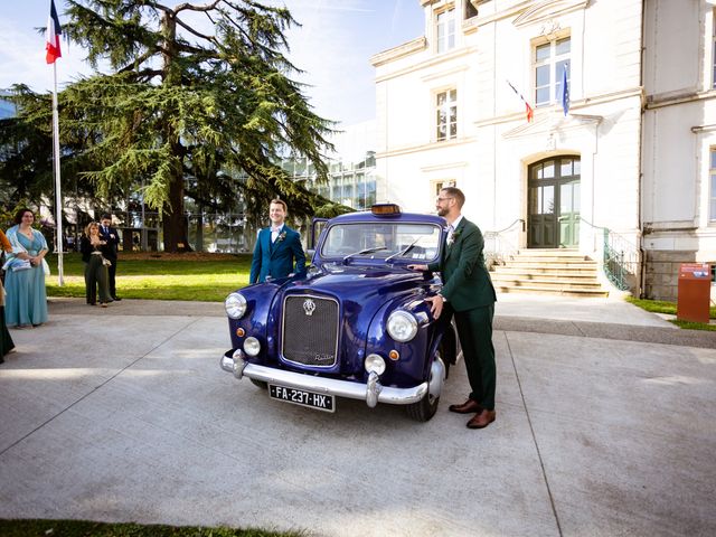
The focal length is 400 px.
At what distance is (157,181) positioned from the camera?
16.1 metres

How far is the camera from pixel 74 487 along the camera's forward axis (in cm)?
253

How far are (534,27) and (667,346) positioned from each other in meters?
11.7

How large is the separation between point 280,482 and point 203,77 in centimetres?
2079

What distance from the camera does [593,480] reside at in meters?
2.62

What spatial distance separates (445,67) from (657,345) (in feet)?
46.7

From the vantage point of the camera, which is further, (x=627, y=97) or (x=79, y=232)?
(x=79, y=232)

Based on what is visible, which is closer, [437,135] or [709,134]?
[709,134]

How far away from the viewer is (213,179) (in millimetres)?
23062

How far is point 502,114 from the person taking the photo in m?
13.6

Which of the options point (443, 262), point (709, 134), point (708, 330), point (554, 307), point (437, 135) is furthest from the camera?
point (437, 135)

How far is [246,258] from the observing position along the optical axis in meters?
22.2

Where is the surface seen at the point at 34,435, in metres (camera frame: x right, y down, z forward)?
(-2.53, 1.31, 3.15)

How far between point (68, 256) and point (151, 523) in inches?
934

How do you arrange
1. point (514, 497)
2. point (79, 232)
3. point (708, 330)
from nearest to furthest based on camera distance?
point (514, 497), point (708, 330), point (79, 232)

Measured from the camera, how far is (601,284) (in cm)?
1066

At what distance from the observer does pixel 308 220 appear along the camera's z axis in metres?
21.5

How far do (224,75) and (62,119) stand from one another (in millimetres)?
7424

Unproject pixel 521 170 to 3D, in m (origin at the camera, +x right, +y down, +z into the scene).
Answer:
(5.45, -3.25, 13.40)

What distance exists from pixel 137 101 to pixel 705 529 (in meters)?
20.8

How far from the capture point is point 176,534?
2.12 metres

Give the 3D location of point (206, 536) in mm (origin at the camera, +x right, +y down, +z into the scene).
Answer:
(-787, 1391, 2092)

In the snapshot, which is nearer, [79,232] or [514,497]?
[514,497]
